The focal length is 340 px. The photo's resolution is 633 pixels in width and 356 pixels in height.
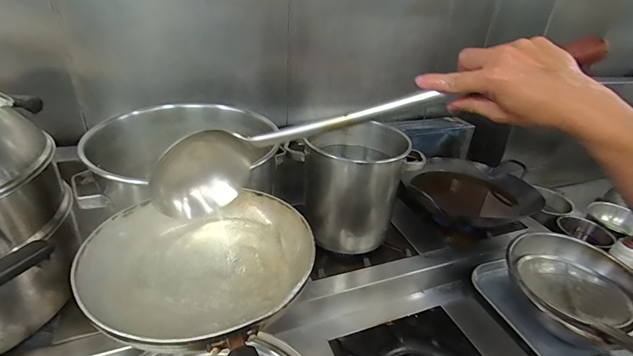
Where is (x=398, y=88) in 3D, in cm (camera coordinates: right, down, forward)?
(27.9, -30.5, 116.5)

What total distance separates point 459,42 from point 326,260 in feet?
3.065

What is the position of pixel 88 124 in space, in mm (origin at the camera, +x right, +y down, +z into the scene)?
(-610, -145, 919)

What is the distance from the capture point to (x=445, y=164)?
118.5 centimetres

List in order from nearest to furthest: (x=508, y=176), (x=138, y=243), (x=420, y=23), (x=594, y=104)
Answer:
(x=594, y=104) < (x=138, y=243) < (x=508, y=176) < (x=420, y=23)

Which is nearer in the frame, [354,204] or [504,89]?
[504,89]

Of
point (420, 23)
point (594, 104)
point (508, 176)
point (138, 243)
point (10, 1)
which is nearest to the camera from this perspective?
point (594, 104)

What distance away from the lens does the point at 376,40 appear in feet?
3.574

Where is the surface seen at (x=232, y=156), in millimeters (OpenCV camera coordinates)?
(-112, -28, 456)

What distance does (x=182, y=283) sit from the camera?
44.1 cm

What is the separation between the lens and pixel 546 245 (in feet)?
2.970

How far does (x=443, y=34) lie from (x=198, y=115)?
0.926 metres

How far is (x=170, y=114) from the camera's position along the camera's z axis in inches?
28.91

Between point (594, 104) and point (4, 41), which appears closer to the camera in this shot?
point (594, 104)

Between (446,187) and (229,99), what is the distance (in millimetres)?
870

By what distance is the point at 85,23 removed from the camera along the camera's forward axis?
2.664ft

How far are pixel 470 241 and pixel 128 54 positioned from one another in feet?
3.426

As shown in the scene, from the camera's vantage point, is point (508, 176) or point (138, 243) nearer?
point (138, 243)

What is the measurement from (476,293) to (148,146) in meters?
0.853

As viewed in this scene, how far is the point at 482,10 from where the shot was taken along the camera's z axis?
1224 mm

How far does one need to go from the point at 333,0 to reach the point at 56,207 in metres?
0.862

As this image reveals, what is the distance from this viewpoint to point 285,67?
1.054m

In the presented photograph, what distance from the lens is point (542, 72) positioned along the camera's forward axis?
0.324 m
